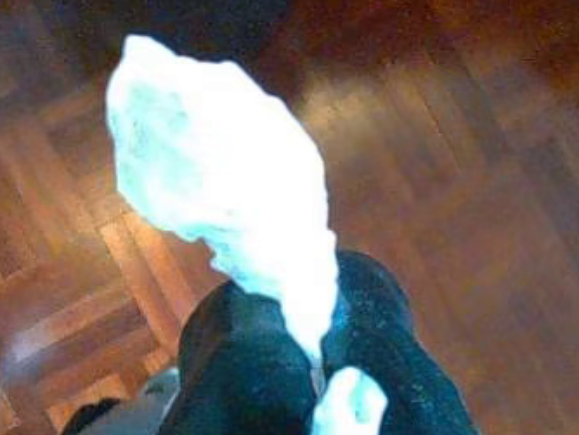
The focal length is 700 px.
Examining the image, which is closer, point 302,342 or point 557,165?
point 302,342

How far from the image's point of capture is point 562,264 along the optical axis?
0.661 m

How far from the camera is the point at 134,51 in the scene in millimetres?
64

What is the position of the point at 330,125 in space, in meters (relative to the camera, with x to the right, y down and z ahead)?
(0.038, -0.085, 0.657)

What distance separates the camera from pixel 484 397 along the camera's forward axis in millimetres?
651

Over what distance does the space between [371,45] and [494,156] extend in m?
0.155

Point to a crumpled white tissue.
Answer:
[224,172]

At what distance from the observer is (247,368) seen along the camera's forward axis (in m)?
0.063

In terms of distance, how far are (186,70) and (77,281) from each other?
24.40 inches

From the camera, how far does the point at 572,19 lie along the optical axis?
0.666 metres

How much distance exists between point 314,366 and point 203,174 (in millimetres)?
21

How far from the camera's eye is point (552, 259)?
661 mm

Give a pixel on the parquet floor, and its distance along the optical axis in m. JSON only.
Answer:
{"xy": [564, 191], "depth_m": 0.664}

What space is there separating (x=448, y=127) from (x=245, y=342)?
2.032 feet

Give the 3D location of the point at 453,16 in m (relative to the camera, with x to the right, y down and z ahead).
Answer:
(0.153, -0.187, 0.663)

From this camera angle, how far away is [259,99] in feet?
0.224

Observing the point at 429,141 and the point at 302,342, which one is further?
the point at 429,141

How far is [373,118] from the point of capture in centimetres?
65.6
